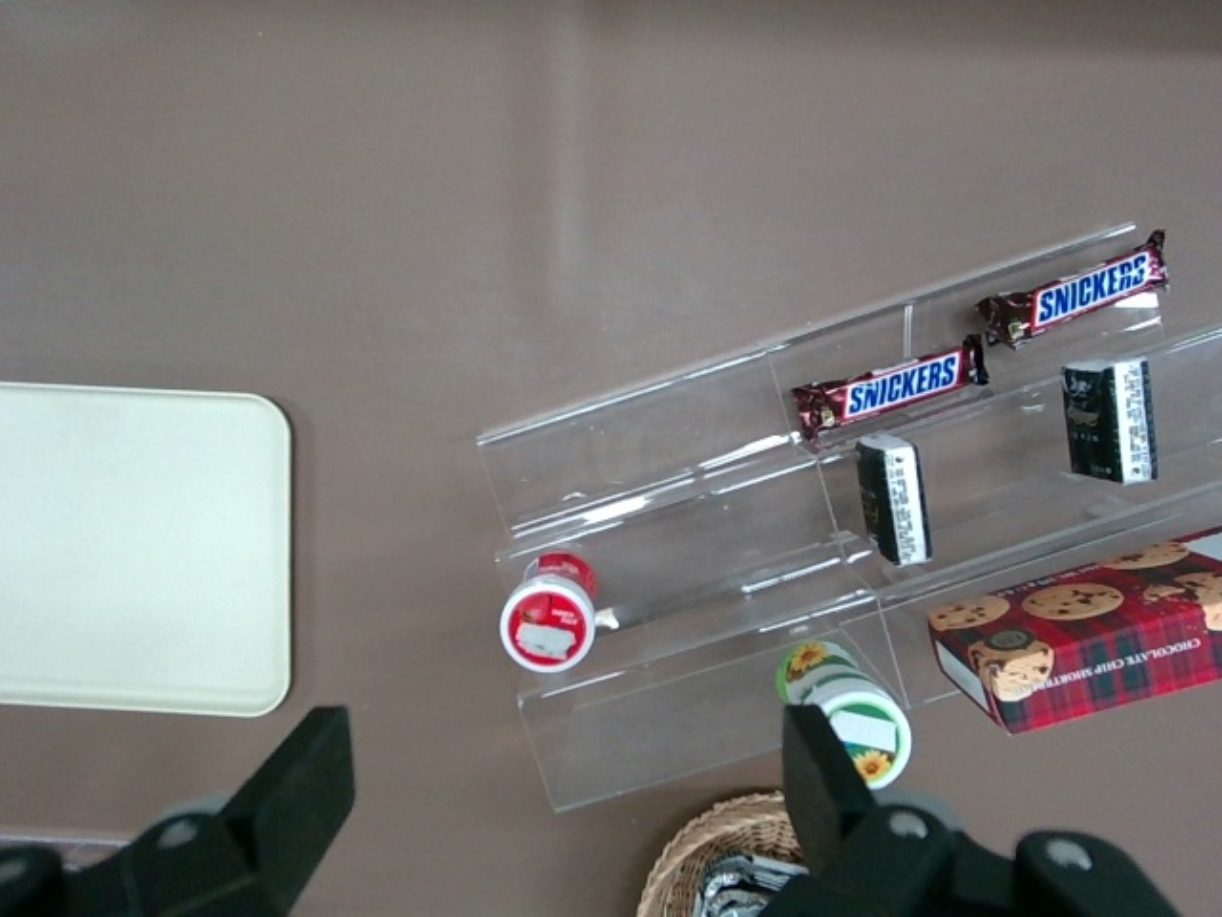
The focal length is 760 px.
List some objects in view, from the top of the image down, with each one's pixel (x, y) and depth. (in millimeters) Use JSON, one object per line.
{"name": "chocolate bar", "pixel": [833, 404], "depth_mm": 499}
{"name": "chocolate bar", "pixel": [1108, 404], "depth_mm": 427}
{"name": "small black box", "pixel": [888, 467], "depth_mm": 437}
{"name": "clear acrylic tray", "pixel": [718, 541], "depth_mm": 588}
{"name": "red white container", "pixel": [548, 619], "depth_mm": 436}
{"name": "green white container", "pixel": [875, 732], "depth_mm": 343}
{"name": "wicker basket", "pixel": [757, 824], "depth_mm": 601}

